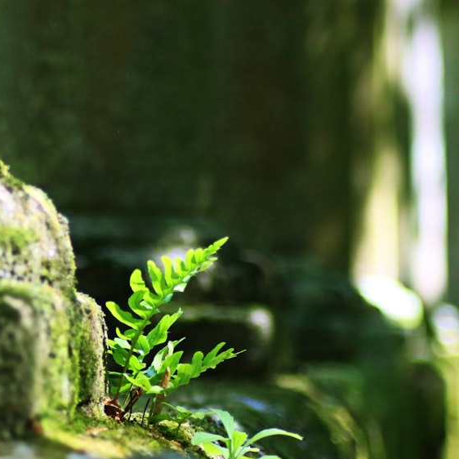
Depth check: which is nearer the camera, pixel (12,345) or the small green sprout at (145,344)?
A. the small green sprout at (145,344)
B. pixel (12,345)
B.
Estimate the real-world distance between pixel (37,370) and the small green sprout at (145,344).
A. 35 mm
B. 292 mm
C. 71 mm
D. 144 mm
D.
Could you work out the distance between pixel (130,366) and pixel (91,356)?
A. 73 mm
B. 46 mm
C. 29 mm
B.
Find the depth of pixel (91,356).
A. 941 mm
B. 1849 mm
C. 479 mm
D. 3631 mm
A.
